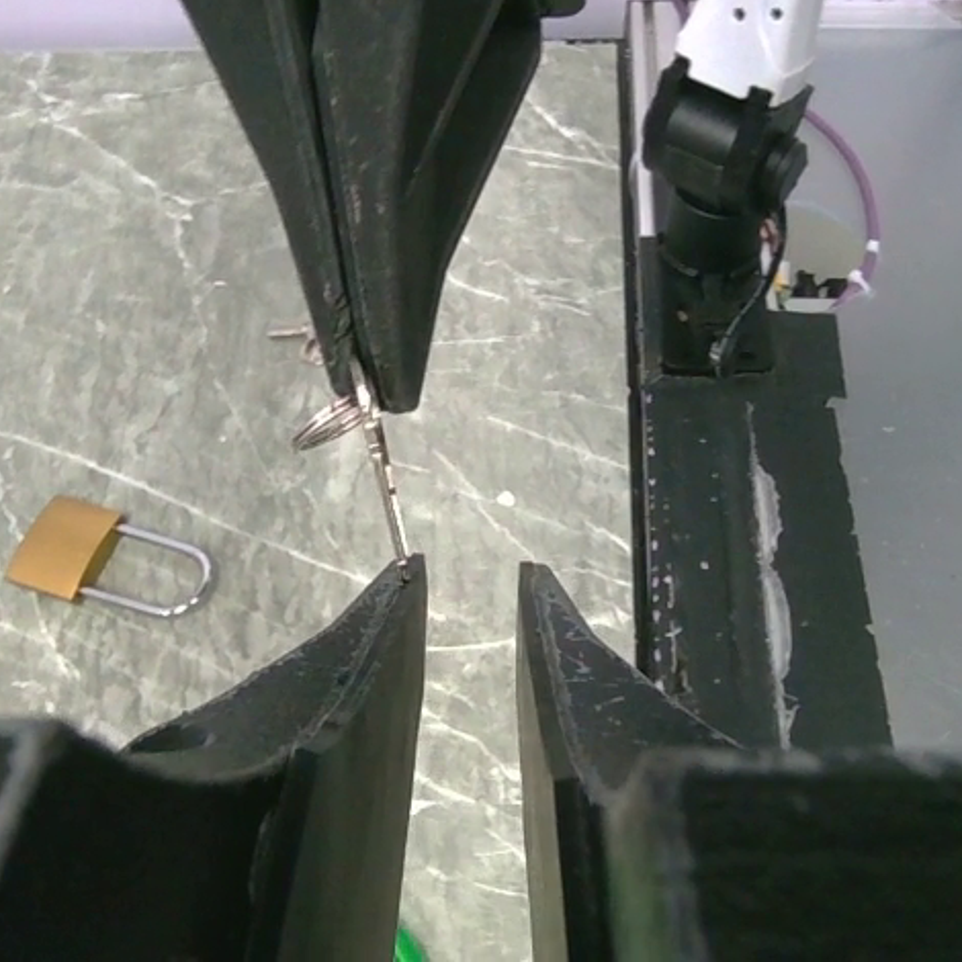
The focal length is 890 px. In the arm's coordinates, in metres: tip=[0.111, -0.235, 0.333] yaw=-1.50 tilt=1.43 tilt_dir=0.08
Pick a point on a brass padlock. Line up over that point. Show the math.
Brass padlock: at (74, 533)
Where the gripper would land: (534, 860)
Error right in the image ~ -0.262 m
Error up in the image ~ 0.170 m
Image right, in the arm's axes = (cos(yaw), sin(yaw)) = (cos(-1.50), sin(-1.50)) = (0.071, -0.997)
Image up, in the arm's axes = (-sin(yaw), cos(yaw)) = (0.997, 0.071)
Move = error right * image right + error up * image up = -0.262 * (0.071, -0.997) + 0.170 * (0.997, 0.071) = (0.151, 0.273) m
Goal = tip + move = (0.111, -0.235) + (0.151, 0.273) = (0.262, 0.038) m
Distance to move = sqrt(0.151**2 + 0.273**2) = 0.312 m
Lined up before moving (within 0.02 m)? 0.312 >= 0.02, so no
